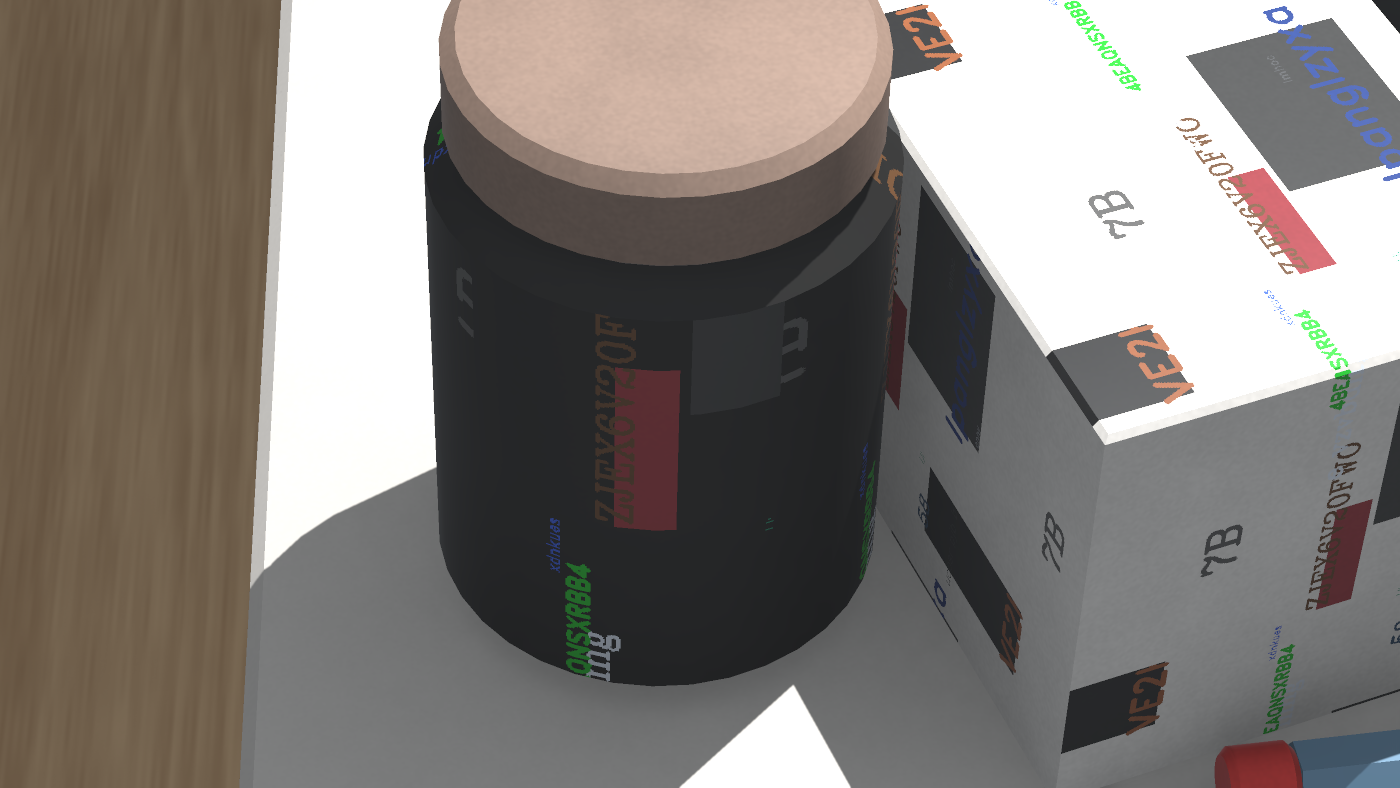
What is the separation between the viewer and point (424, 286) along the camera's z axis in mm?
563

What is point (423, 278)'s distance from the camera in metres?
0.565

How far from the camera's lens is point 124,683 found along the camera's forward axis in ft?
4.896

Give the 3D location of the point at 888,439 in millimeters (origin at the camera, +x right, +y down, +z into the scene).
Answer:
(26, 6, 520)

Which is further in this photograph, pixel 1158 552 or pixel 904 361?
pixel 904 361

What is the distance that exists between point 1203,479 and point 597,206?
8.2cm

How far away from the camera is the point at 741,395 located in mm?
465

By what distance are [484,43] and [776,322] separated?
4.9 cm

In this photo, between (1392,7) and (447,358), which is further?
(1392,7)

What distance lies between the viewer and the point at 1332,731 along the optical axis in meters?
0.507

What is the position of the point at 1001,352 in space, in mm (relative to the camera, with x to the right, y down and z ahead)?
(38, -5, 471)

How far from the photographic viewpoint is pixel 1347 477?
0.471 metres

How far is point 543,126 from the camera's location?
17.61 inches

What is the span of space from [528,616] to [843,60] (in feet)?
0.300

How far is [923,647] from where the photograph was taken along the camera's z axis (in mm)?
515

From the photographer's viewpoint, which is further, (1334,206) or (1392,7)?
(1392,7)

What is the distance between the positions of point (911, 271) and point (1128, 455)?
0.055m
